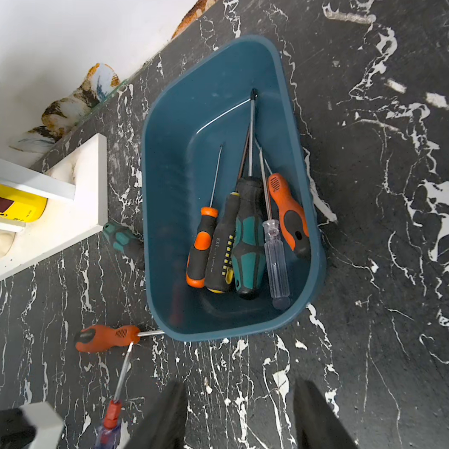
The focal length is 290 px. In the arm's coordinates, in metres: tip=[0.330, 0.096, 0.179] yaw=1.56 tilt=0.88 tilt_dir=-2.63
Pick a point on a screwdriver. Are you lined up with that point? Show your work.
Screwdriver: at (200, 251)
Where the gripper would land if lowered straight down: (347, 350)
Error right in the image: about -0.132 m
Error up in the image: about 0.084 m
Image right, in the arm's axes = (cos(yaw), sin(yaw)) = (cos(1.56), sin(1.56)) = (0.011, 1.000)
Image up, in the arm's axes = (-sin(yaw), cos(yaw)) = (-1.000, 0.011)
Move = error right * image right + error up * image up = -0.132 * (0.011, 1.000) + 0.084 * (-1.000, 0.011) = (-0.085, -0.131) m
Goal = tip + move = (0.330, 0.096) + (-0.085, -0.131) = (0.245, -0.035) m
Length of the move = sqrt((-0.085)^2 + (-0.131)^2) = 0.156 m
Lined up (within 0.02 m)? 0.156 >= 0.02, so no
